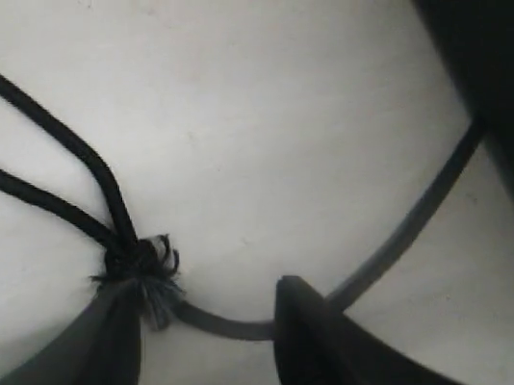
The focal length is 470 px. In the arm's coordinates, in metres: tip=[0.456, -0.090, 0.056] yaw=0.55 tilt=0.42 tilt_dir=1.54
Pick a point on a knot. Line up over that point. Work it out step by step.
Knot: pixel (143, 265)
Spot straight below the gripper: (165, 287)
Error right in the image ~ -0.009 m
Error up in the image ~ 0.009 m
Image right, in the arm's axes = (cos(yaw), sin(yaw)) = (cos(0.55), sin(0.55)) = (0.853, 0.523)
Image up, in the arm's axes = (-sin(yaw), cos(yaw)) = (-0.523, 0.853)
Move = error right * image right + error up * image up = -0.009 * (0.853, 0.523) + 0.009 * (-0.523, 0.853) = (-0.012, 0.003) m
Target = tip + move = (0.456, -0.090) + (-0.012, 0.003) = (0.444, -0.087) m
Length of the move = sqrt((-0.012)**2 + 0.003**2) = 0.012 m
Lined up before moving (within 0.02 m)? 0.012 < 0.02, so yes
